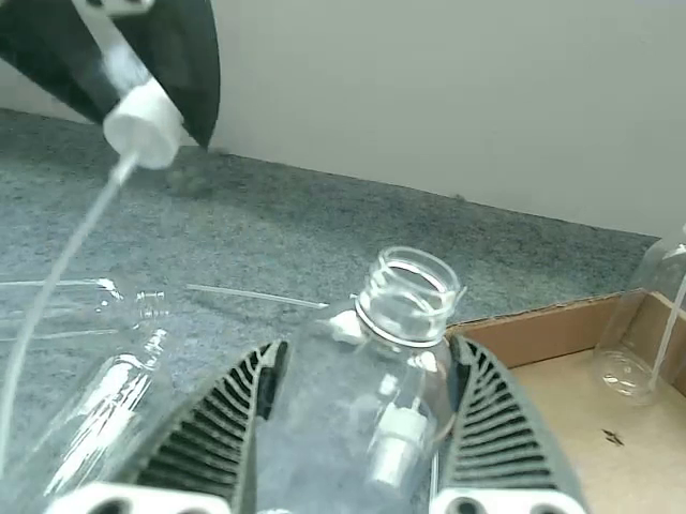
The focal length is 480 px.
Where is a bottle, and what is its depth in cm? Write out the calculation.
Pixel: (358, 423)
Opposite edges: (285, 376), (455, 387)
Span in pixels = sqrt((455 - 285)**2 + (387 - 376)**2) = 170 px
Physical span ~ 4.2 cm
Depth = focal length * physical span / span in pixels = 480 * 4.2 / 170 = 11.9 cm
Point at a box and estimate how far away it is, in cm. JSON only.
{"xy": [625, 449], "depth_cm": 25.2}
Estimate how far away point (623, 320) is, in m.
0.301
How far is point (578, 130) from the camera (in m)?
0.408
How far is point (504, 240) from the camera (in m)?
0.414
